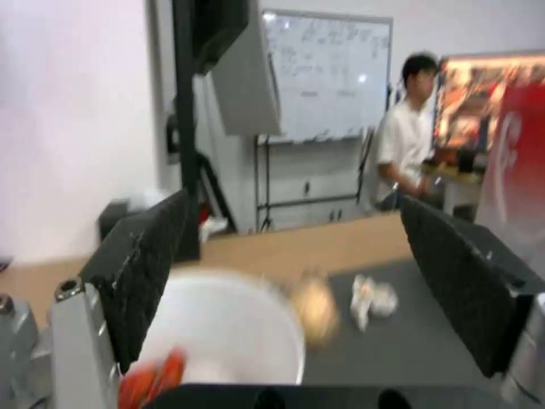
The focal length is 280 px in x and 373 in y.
How far back from the lens is point (400, 249)? Roughly is fine. Answer in a sentence.
Answer:
The depth is 657mm.
Based on this photo, what's the distance between point (146, 237) and point (400, 249)? Roughly is fine. Answer in a sentence.
Answer:
I'd say 668mm.
Could you estimate how far point (250, 261) is from the camera? Roughly is fine. Answer in a sentence.
Answer:
It's roughly 659mm from the lens.
dist point (516, 89) to point (460, 303)? Roughly is fine. Tell me briefly.
Answer:
Looks like 440mm.
Find the distance between point (461, 159) and the camera. Roughly is fine. Tell me briefly.
Answer:
1444mm or so.
How much larger is the depth of point (301, 23) than that of point (460, 303)? Roughly is fine. Answer in a sentence.
Answer:
Point (301, 23) is 2660mm farther back.
